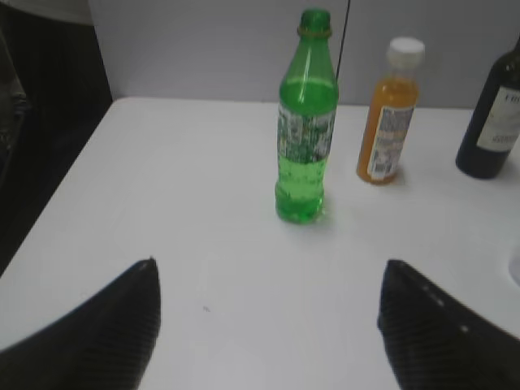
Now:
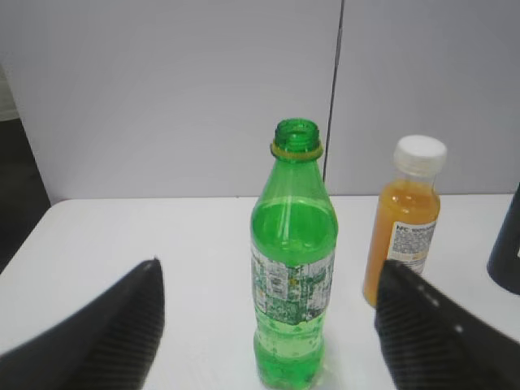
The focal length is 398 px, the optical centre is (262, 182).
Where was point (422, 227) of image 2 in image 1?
[402, 110]
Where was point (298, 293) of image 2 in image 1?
[308, 139]
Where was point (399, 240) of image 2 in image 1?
[384, 121]
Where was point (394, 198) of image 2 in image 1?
[383, 88]
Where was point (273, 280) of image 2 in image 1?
[292, 129]
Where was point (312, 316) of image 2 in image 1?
[316, 159]
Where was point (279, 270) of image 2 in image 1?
[297, 120]
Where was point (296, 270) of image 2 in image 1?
[308, 120]
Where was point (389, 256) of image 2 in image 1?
[377, 135]
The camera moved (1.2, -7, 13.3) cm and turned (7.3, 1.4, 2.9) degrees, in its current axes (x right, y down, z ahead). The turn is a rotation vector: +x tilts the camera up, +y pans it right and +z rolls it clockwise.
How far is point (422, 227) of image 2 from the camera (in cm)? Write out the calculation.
In image 1: (402, 110)
Lens distortion: small
Without the rotation = (402, 110) rotated by (-7.3, -1.4, -2.9) degrees = (387, 155)
Shift in y = 155 − 227 = -72 px
Pixels from centre = 155 − 182 = -27 px
Depth = (focal length × move down − pixels from centre × move ahead) / shift = (398 × (-7) − (-27) × 13.3) / (-72) = (-2786 − (-359.1)) / (-72) = -2426.9 / (-72) = 33.7 cm
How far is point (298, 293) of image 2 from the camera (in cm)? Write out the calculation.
In image 1: (308, 139)
Lens distortion: small
Without the rotation = (308, 139) rotated by (-7.3, -1.4, -2.9) degrees = (297, 188)
Shift in y = 188 − 293 = -105 px
Pixels from centre = 188 − 182 = 6 px
Depth = (focal length × move down − pixels from centre × move ahead) / shift = (398 × (-7) − 6 × 13.3) / (-105) = (-2786 − 79.8) / (-105) = -2865.8 / (-105) = 27.3 cm
